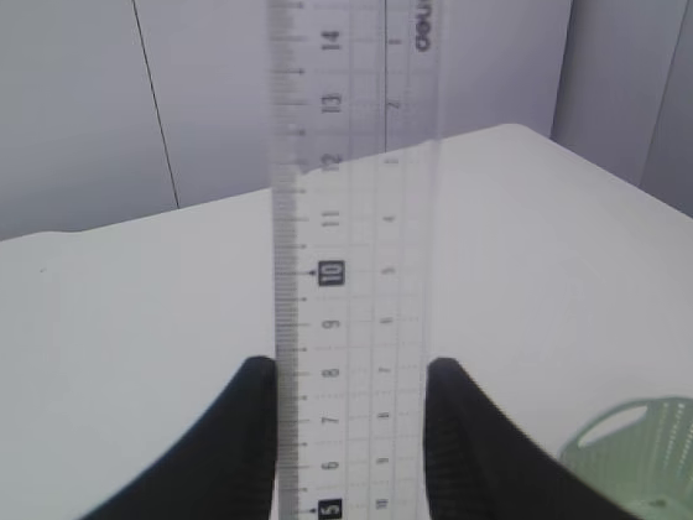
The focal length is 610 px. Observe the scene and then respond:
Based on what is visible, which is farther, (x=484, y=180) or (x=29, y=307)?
(x=484, y=180)

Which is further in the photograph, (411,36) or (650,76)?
(650,76)

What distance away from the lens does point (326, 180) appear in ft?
0.336

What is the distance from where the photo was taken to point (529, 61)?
1.145 m

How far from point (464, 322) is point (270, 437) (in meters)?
0.599

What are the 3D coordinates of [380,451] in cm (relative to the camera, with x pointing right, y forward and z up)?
(0.6, 11.5, -3.6)

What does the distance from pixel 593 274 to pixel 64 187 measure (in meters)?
0.748

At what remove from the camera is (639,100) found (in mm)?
1116

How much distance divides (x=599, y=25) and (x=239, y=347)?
0.904m

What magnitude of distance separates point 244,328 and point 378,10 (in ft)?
1.996

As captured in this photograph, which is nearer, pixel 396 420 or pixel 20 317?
pixel 396 420

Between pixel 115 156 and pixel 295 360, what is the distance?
889 millimetres

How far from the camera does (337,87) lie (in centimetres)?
10.0

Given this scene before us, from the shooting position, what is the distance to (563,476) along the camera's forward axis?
0.080 meters

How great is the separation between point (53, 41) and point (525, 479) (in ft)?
2.913

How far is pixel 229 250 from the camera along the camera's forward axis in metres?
0.813

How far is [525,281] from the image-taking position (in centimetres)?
74.4

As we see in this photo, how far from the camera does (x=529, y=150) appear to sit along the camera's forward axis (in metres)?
1.045

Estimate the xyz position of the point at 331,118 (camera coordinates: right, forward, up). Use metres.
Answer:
(-0.003, 0.101, 0.024)

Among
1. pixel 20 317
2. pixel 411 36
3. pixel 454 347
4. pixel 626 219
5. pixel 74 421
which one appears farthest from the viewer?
pixel 626 219

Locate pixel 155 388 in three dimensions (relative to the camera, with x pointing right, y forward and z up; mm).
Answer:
(-191, 614, -128)

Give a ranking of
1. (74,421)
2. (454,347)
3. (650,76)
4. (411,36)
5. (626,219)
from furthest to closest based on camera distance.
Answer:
(650,76), (626,219), (454,347), (74,421), (411,36)

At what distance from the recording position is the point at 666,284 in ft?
2.402
